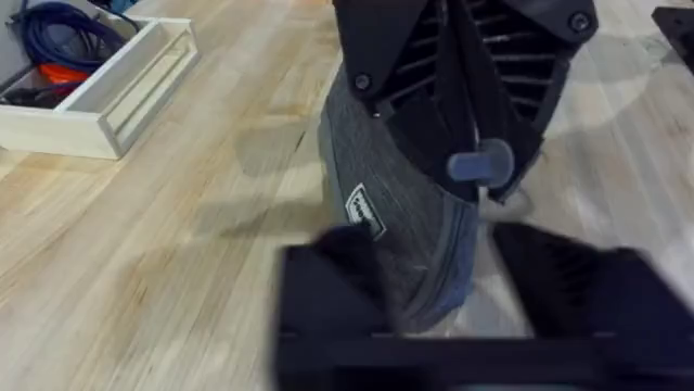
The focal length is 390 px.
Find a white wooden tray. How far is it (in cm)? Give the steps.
Position in the image: (110, 91)
Endpoints: (31, 150), (195, 40)
Span in the image = sqrt((195 - 31)**2 + (150 - 40)**2) = 197 px
Physical span ~ 19.5 cm
Distance from the camera = focal length * physical span / span in the image = 390 * 19.5 / 197 = 38.6 cm
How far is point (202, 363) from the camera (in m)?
0.22
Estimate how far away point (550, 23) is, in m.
0.13
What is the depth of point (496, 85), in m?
0.14
